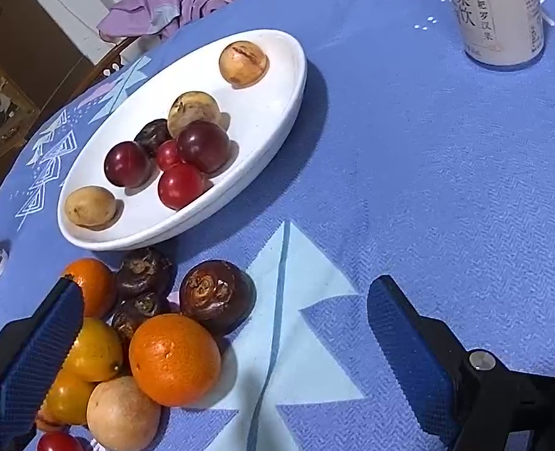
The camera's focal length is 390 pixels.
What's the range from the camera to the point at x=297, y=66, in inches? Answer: 10.5 in
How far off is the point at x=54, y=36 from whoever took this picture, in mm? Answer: 1189 mm
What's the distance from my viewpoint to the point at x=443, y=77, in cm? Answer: 23.8 cm
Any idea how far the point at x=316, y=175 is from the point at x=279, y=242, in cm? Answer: 5.1 cm
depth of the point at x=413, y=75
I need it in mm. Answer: 254 mm
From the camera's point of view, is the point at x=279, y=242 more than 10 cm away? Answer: yes
